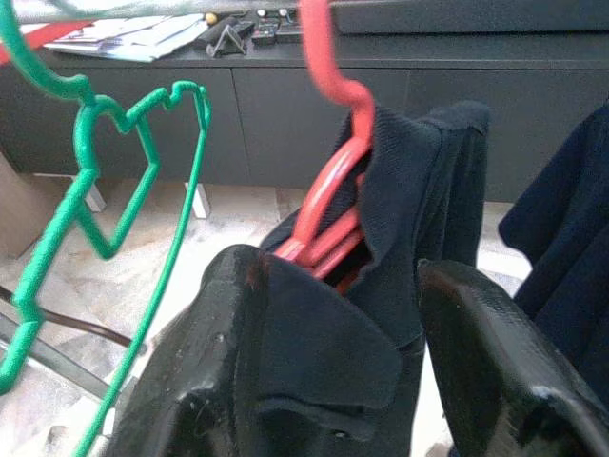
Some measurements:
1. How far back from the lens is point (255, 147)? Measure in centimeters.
98.8 cm
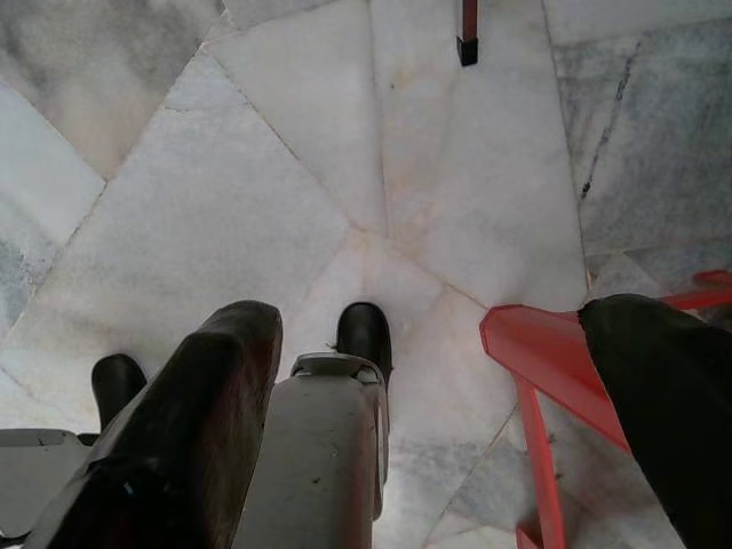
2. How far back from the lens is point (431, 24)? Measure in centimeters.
63.9 cm
